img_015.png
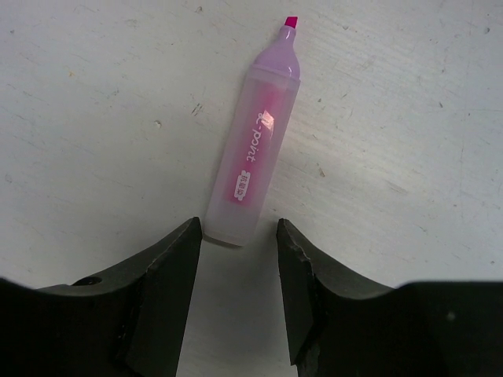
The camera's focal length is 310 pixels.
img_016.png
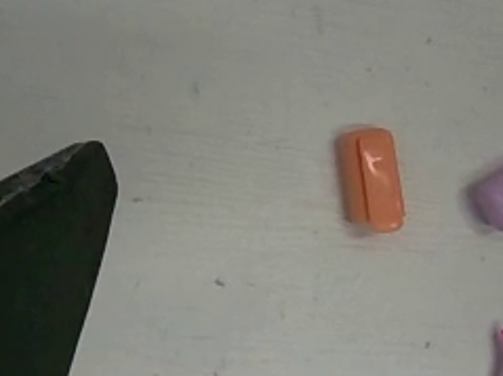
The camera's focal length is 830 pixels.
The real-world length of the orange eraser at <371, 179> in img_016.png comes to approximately 4.6 cm.
